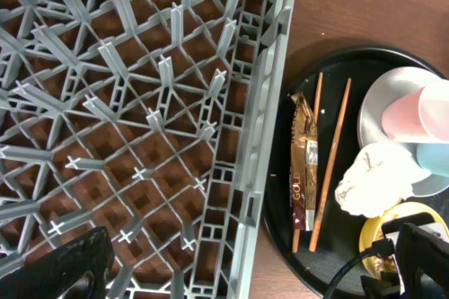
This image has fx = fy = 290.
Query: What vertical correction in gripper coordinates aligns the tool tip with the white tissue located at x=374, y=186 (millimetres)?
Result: down 136
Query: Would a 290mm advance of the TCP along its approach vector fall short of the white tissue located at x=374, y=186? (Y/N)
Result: N
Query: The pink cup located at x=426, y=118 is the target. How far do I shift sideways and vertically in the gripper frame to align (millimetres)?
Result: right 200, then down 57
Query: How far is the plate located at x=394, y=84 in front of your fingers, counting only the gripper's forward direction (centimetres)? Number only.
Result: 33.7
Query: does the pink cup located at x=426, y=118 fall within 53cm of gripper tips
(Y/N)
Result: Y
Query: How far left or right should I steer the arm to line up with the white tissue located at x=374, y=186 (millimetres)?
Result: right 144
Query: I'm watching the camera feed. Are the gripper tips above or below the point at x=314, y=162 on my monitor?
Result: below
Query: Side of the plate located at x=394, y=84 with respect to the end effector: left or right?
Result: right
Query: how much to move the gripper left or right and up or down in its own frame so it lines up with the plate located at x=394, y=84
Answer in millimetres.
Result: right 198, then down 43
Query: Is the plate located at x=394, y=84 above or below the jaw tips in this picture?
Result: above
